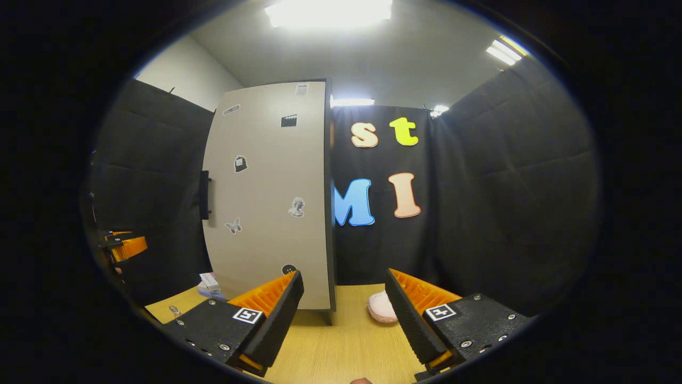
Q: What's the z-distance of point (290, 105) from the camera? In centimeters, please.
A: 38.9 cm
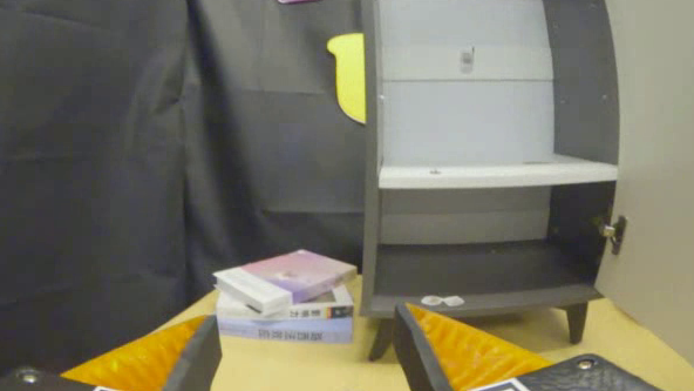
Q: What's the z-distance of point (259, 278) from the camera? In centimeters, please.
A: 71.2 cm
